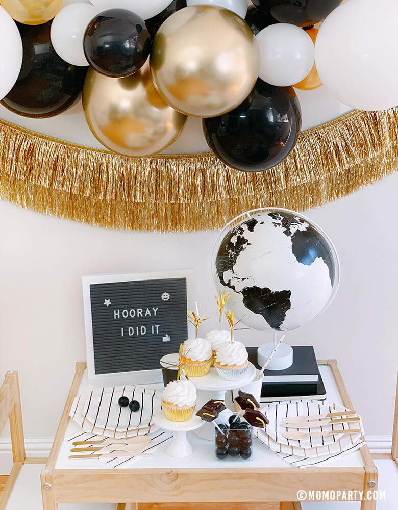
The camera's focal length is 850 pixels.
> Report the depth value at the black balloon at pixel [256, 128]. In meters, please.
1.90m
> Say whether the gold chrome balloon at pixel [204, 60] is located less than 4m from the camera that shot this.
yes
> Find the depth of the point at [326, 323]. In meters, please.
2.46m
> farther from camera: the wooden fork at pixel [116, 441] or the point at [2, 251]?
the point at [2, 251]
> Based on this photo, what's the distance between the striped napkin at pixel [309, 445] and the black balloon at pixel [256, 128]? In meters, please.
0.73m
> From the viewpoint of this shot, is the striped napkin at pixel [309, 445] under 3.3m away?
yes
